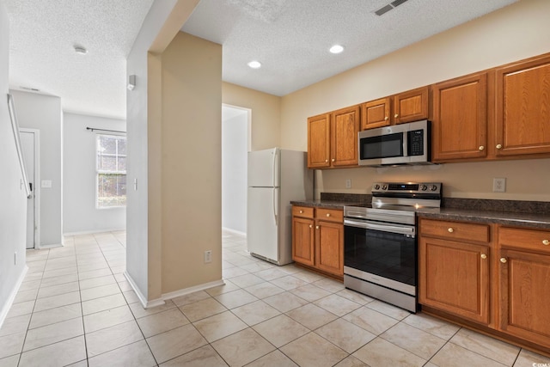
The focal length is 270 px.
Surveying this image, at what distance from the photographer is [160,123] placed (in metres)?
2.55

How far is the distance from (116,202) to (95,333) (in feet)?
16.1

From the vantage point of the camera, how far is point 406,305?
2.42 meters

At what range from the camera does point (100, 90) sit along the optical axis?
4434 mm

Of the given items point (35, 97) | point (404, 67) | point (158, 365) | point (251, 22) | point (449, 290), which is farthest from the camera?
point (35, 97)

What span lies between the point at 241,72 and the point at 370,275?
10.0ft

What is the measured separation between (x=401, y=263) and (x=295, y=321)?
1083mm

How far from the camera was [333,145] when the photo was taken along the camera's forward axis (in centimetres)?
354

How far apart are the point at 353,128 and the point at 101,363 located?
3.15m

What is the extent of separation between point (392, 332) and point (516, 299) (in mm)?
850

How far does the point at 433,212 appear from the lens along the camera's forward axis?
2273mm

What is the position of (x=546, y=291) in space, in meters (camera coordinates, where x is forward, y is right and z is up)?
(1.73, 1.72, -0.69)

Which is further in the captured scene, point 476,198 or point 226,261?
point 226,261

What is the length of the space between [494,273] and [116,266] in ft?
13.6

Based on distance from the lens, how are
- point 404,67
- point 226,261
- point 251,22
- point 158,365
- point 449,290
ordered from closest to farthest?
point 158,365 < point 449,290 < point 251,22 < point 404,67 < point 226,261

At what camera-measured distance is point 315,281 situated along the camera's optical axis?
3.16m

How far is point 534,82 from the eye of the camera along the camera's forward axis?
2.04 m

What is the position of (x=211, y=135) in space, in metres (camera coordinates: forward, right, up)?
(2.93, -0.68, 0.52)

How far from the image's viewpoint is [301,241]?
11.7 feet

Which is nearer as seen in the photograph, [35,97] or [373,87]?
[373,87]

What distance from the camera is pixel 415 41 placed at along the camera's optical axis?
299cm

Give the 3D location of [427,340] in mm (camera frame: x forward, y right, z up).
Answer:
(1970, 1098, -1132)
